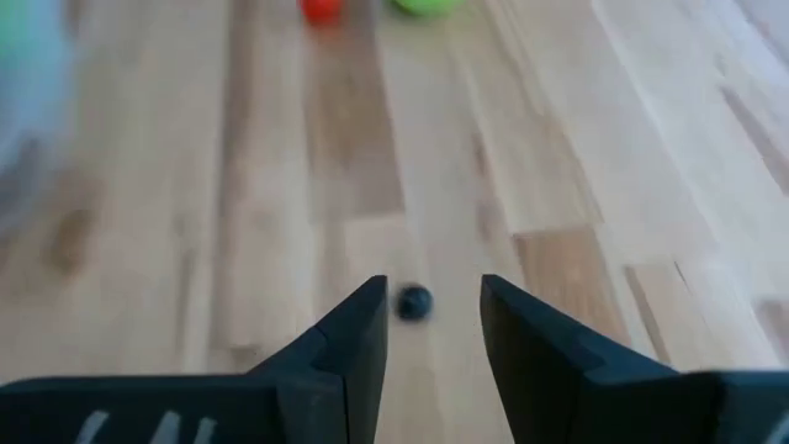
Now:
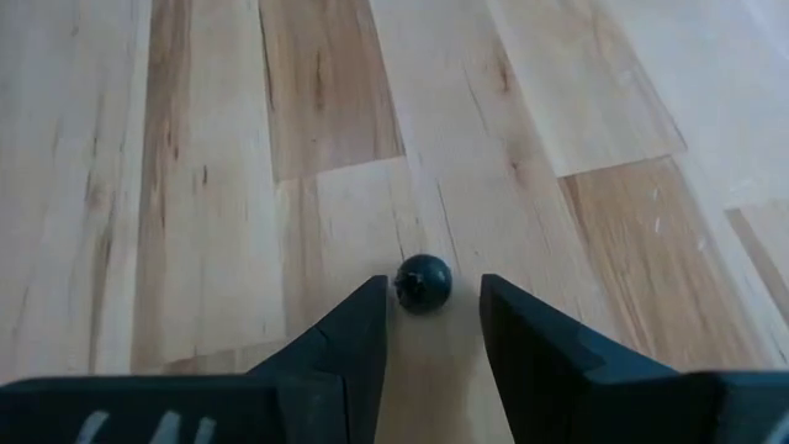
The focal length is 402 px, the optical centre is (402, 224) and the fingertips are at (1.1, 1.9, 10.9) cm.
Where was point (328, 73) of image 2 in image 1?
[353, 143]
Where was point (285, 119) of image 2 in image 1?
[320, 176]
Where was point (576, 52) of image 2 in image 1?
[531, 143]
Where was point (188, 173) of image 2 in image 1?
[247, 212]
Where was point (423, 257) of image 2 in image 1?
[415, 288]
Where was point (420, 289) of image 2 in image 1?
[412, 307]
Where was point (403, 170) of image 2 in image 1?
[403, 222]
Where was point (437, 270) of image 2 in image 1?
[424, 297]
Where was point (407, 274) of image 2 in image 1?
[402, 297]
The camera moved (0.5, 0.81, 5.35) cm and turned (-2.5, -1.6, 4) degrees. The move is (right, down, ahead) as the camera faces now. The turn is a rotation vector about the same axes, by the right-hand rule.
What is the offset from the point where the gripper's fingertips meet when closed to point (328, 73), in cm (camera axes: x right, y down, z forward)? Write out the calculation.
Same point in image 1: (353, 143)
Lens distortion: small
Corrected for the turn = (353, 143) rotated by (2.5, 1.6, -4) degrees = (358, 128)
Parallax in y = 128 - 73 = 55 px
Pixels from centre = 128 - 224 = -96 px
Depth = (focal length * move down - pixels from centre * move ahead) / parallax = (402 * 0.81 - (-96) * 5.35) / 55 = (325.62 - (-513.6)) / 55 = 839.22 / 55 = 15.3 cm
Right of the camera = (x - centre x) * depth / focal length = (328 - 402) * 15.3 / 402 = -2.8 cm
Down from the camera = (y - centre y) * depth / focal length = (73 - 224) * 15.3 / 402 = -5.7 cm
Offset = (right, down, depth) - fingertips = (-2.8, -5.7, 15.3) - (1.1, 1.9, 10.9) = (-3.9, -7.6, 4.4) cm
Between the fingers? no
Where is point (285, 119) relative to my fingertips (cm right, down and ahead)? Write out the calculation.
Same point in image 1: (320, 176)
Lens distortion: small
Corrected for the turn = (320, 176) rotated by (2.5, 1.6, -4) degrees = (327, 164)
Parallax in y = 164 - 119 = 45 px
Pixels from centre = 164 - 224 = -60 px
Depth = (focal length * move down - pixels from centre * move ahead) / parallax = (402 * 0.81 - (-60) * 5.35) / 45 = (325.62 - (-321)) / 45 = 646.62 / 45 = 14.4 cm
Right of the camera = (x - centre x) * depth / focal length = (285 - 402) * 14.4 / 402 = -4.2 cm
Down from the camera = (y - centre y) * depth / focal length = (119 - 224) * 14.4 / 402 = -3.8 cm
Offset = (right, down, depth) - fingertips = (-4.2, -3.8, 14.4) - (1.1, 1.9, 10.9) = (-5.3, -5.7, 3.5) cm
Between the fingers? no
